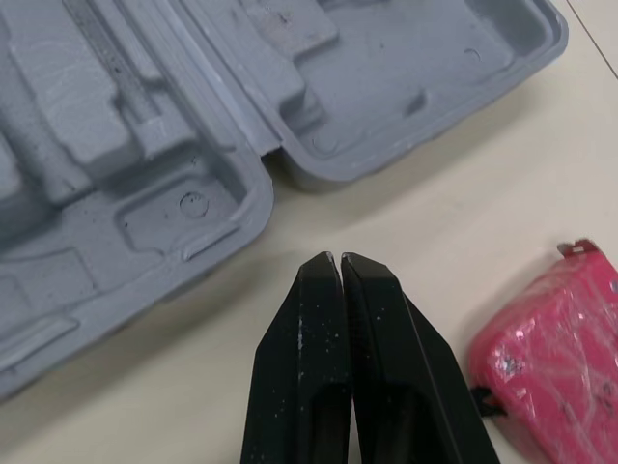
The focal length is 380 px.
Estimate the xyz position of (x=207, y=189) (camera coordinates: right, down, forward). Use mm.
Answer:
(-31, -14, 114)

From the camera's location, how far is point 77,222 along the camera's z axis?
10.3 cm

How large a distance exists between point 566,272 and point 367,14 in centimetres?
11.8

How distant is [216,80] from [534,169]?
0.124 metres

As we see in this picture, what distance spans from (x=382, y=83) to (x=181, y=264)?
9.7 cm

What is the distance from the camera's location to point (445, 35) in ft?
0.493

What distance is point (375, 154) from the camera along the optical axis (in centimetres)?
10.8

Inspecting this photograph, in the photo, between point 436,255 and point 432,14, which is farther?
point 432,14

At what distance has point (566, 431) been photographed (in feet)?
0.355

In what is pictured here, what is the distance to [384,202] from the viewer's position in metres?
0.130

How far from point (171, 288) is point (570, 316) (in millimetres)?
119

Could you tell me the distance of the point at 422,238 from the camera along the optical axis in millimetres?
130

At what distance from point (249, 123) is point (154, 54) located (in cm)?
3.3

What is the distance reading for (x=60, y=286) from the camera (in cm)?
9.9

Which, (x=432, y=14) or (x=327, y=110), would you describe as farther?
(x=432, y=14)

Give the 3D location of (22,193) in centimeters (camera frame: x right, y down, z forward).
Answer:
(-7.0, -1.0, 9.2)

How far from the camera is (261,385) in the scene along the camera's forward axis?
59 mm

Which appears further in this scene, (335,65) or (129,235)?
(335,65)

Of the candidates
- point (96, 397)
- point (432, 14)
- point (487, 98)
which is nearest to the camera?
point (96, 397)

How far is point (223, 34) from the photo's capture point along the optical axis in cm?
11.2

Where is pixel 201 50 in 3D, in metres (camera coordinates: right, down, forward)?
(-0.031, -0.053, 0.108)

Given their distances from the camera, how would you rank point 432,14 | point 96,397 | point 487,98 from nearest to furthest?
point 96,397 < point 487,98 < point 432,14

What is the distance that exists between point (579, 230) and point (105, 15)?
18.0cm
